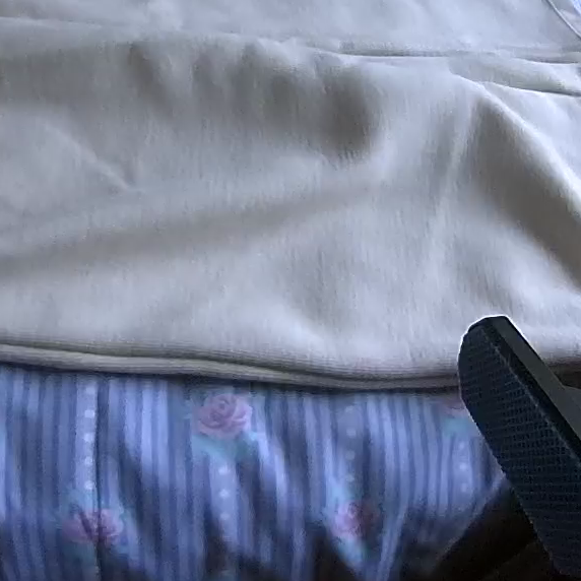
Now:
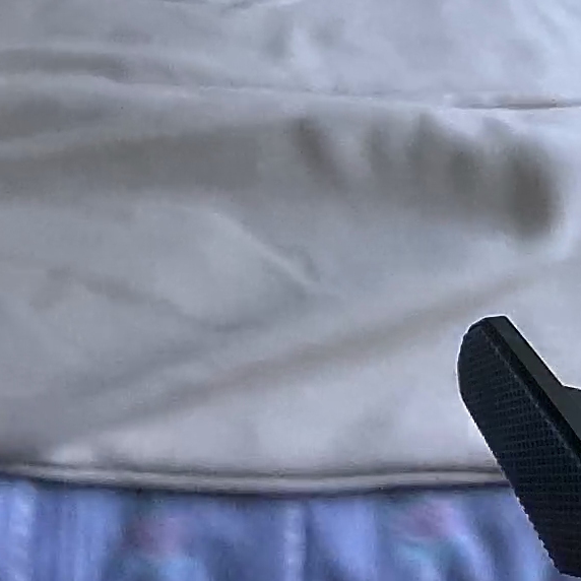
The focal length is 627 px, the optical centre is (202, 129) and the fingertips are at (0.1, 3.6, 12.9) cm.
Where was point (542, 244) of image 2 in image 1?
[358, 166]
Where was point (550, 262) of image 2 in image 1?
[366, 184]
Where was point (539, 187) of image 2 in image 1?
[359, 114]
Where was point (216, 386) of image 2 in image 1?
[24, 262]
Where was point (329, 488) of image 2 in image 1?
[124, 367]
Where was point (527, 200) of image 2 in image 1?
[345, 126]
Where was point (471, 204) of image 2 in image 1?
[289, 126]
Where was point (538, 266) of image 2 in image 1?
[354, 187]
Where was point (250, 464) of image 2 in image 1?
[49, 336]
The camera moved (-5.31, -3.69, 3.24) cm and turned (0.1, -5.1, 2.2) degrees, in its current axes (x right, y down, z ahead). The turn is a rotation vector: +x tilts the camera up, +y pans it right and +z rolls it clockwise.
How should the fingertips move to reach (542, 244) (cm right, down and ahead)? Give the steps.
Match in image 1: (358, 166)
Lens distortion: too large to triangulate
Depth ≈ 24.3 cm
Right of the camera ≈ 14.9 cm
Down from the camera ≈ 5.1 cm
Offset = (right, down, depth) - fingertips = (14.9, 5.1, 24.3) - (0.1, 3.6, 12.9) = (14.8, 1.5, 11.4) cm
Is that point where the fingertips would close? no
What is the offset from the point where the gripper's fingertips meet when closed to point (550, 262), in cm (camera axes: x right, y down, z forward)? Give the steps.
Match in image 1: (366, 184)
Lens distortion: too large to triangulate
Depth ≈ 24.3 cm
Right of the camera ≈ 15.4 cm
Down from the camera ≈ 5.9 cm
Offset = (right, down, depth) - fingertips = (15.4, 5.9, 24.3) - (0.1, 3.6, 12.9) = (15.3, 2.3, 11.4) cm
Is that point where the fingertips would close? no
